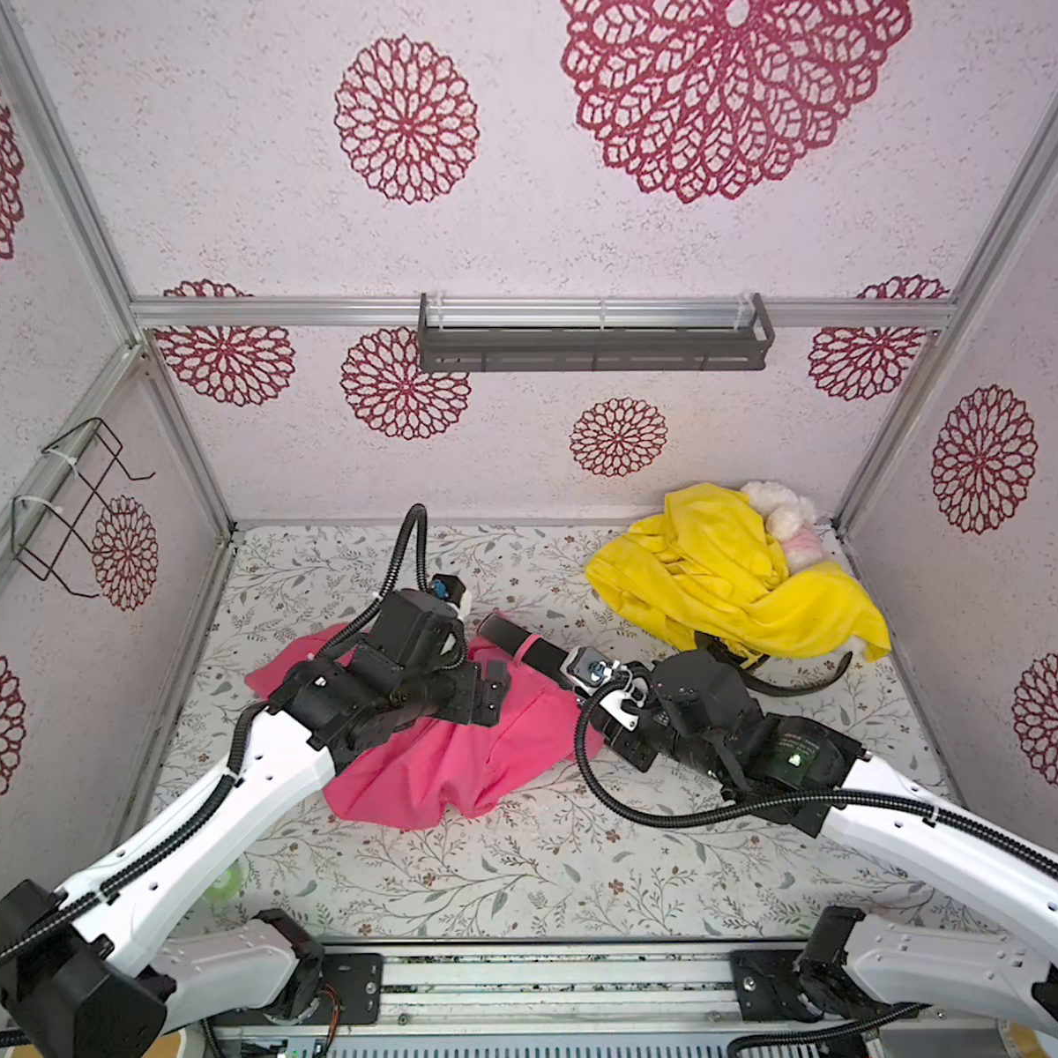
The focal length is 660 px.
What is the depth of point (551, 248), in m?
0.89
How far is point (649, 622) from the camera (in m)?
1.07
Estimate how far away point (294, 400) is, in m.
1.07
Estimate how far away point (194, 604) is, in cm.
118.2
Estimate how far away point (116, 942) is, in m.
0.39
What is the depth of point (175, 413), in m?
1.05
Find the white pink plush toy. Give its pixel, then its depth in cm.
(790, 516), 102.5 cm
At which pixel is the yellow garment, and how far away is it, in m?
(708, 566), 1.010 m
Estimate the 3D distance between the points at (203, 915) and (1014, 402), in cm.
123.8
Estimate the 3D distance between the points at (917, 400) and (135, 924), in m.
1.20
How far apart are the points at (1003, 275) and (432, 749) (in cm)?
98.4
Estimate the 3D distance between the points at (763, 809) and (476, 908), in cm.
44.0
